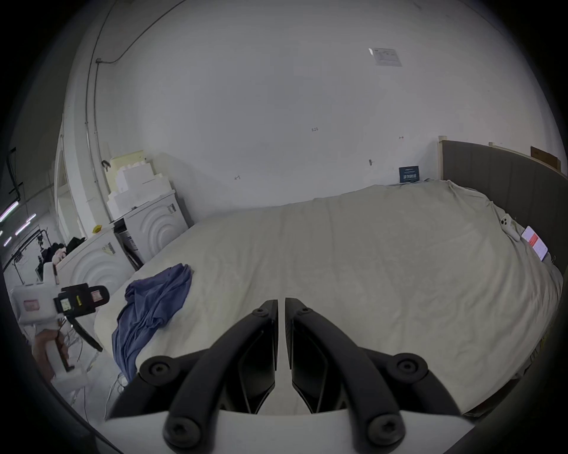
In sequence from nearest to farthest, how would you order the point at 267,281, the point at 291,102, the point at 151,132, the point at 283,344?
the point at 283,344 < the point at 267,281 < the point at 291,102 < the point at 151,132

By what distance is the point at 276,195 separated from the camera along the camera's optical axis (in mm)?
1247

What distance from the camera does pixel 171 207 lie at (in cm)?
121.5

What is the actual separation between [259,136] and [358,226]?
909mm

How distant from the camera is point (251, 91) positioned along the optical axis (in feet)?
3.03

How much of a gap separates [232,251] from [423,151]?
1426 millimetres

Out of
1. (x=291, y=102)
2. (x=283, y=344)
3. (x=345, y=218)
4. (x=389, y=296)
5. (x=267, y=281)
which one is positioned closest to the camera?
(x=283, y=344)

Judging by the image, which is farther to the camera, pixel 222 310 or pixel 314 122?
pixel 314 122

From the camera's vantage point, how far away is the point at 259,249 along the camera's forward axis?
669mm

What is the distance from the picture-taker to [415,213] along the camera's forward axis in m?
0.58

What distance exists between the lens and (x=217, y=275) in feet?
1.87

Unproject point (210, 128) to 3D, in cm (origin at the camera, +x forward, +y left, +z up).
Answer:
(108.7, 57.9, 77.4)

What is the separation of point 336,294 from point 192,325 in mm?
405

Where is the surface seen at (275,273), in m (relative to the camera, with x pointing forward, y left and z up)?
(0.513, 0.028, -0.145)

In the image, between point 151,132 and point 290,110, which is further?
point 151,132

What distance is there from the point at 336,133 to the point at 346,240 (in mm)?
794

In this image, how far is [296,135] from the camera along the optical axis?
1.03 meters

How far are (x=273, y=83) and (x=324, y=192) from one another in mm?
878

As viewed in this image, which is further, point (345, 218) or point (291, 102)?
point (291, 102)

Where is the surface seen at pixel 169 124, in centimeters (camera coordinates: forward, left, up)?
(110.0, 103.0, 92.5)

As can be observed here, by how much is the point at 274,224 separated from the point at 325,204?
32.2cm

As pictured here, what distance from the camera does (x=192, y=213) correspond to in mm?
1468

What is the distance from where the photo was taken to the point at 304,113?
952 millimetres
